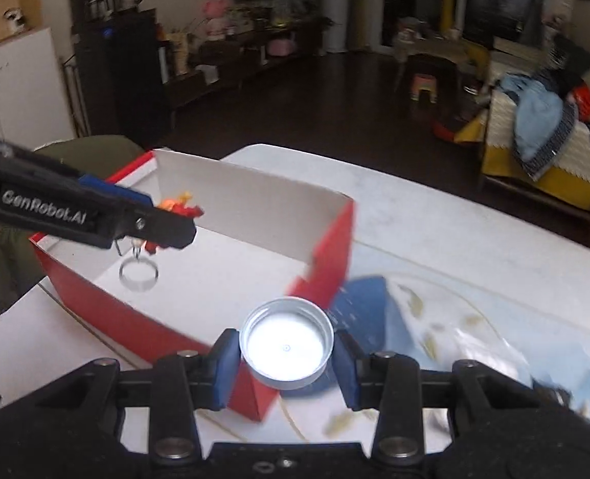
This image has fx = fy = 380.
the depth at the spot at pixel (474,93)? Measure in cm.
232.6 centimetres

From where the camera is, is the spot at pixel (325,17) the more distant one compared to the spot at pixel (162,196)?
yes

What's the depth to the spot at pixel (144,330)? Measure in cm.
29.4 centimetres

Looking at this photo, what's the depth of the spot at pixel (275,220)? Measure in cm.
45.2 centimetres

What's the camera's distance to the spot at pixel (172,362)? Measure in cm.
9.3 centimetres

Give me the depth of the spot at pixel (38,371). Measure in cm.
33.5 centimetres

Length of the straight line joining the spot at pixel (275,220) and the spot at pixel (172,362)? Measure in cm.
36.3 centimetres

